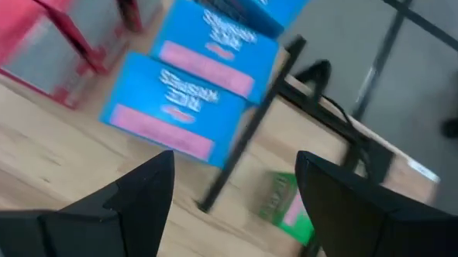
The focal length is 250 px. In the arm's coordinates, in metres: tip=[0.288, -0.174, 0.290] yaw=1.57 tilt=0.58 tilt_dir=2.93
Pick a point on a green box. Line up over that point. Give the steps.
Green box: at (283, 211)
Spot straight below the gripper: (225, 164)
Gap right in the picture: about 0.101 m
Gap up in the picture: about -0.052 m
Picture right, in the arm's axes = (cos(yaw), sin(yaw)) = (cos(1.57), sin(1.57)) = (0.001, 1.000)
Picture up, in the arm's axes = (-sin(yaw), cos(yaw)) = (-1.000, 0.001)
Move = gap right * picture right + gap up * picture up = 0.101 * (0.001, 1.000) + (-0.052) * (-1.000, 0.001) = (0.052, 0.101) m
New position = tip + move = (0.288, -0.174) + (0.052, 0.101) = (0.340, -0.073) m
Distance to move = sqrt(0.052^2 + 0.101^2) = 0.114 m
Lined up to begin with (within 0.02 m)? 0.114 >= 0.02, so no
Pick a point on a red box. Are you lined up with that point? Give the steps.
Red box: at (14, 41)
Spot straight below the gripper: (225, 164)
Gap right in the picture: about -0.112 m
Gap up in the picture: about 0.062 m
Picture right, in the arm's axes = (cos(yaw), sin(yaw)) = (cos(1.57), sin(1.57)) = (0.001, 1.000)
Picture up, in the arm's axes = (-sin(yaw), cos(yaw)) = (-1.000, 0.001)
Move = gap right * picture right + gap up * picture up = -0.112 * (0.001, 1.000) + 0.062 * (-1.000, 0.001) = (-0.062, -0.112) m
New position = tip + move = (0.288, -0.174) + (-0.062, -0.112) = (0.226, -0.286) m
Distance to move = sqrt((-0.062)^2 + (-0.112)^2) = 0.128 m
Lined up (within 0.02 m)? 0.128 >= 0.02, so no
